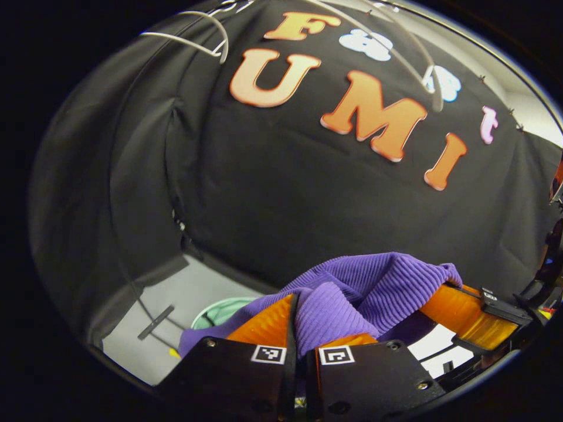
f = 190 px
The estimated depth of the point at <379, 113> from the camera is 499 mm.
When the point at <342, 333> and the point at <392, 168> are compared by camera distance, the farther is the point at <392, 168>.
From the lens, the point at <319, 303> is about 101 mm away.
